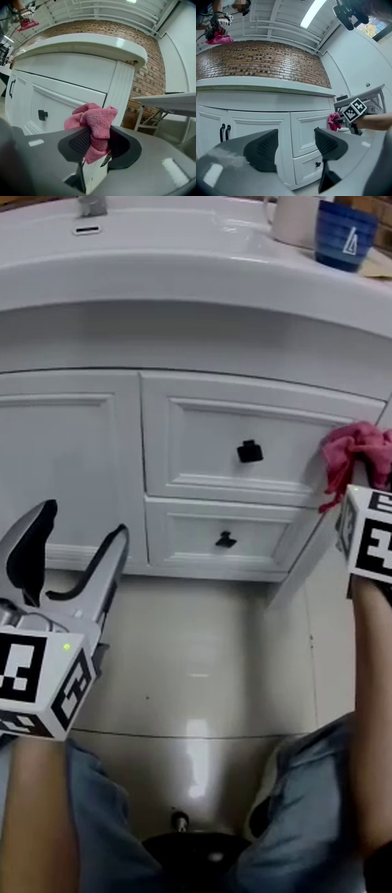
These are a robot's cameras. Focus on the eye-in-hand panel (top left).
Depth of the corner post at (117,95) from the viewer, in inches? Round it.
Somewhere near 5 in.
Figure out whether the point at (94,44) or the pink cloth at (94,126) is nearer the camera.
It's the pink cloth at (94,126).
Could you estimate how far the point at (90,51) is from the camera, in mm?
Estimated at 125 mm.
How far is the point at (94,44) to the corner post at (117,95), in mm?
Around 130 mm.
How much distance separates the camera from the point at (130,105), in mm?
594 mm from the camera.
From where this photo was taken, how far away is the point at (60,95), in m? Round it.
Roughly 0.13 m.
